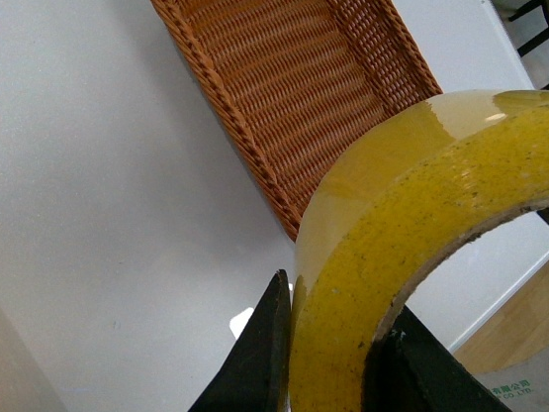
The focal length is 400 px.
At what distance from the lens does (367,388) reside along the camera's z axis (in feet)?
0.247

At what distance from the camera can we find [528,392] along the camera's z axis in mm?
116

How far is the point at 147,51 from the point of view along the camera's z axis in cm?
40.2

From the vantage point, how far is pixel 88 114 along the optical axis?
0.371m

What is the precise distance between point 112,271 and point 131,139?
12.5 centimetres

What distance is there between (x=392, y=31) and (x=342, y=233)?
0.445m

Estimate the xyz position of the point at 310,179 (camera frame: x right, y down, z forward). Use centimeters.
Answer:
(3.8, -2.8, 42.0)

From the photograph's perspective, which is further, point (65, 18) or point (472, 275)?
point (472, 275)

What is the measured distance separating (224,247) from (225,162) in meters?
0.086

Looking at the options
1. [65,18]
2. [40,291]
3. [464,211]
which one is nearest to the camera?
[464,211]

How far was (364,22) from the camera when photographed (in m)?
0.460

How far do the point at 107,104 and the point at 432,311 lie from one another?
0.417 metres

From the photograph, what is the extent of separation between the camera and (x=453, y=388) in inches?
2.44

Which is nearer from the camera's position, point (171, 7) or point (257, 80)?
point (171, 7)

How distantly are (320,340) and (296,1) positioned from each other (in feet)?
1.553

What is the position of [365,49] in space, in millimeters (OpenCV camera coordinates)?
(110, -189, 469)

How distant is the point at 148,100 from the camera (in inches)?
15.47

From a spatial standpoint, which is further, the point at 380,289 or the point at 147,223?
the point at 147,223

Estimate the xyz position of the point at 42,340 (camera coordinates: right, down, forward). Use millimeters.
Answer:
(-188, 108, 322)

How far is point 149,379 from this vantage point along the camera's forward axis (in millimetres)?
343

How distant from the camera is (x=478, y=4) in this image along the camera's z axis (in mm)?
609

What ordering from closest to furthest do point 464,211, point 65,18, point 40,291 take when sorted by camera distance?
point 464,211 < point 40,291 < point 65,18

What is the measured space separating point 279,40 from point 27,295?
0.354m
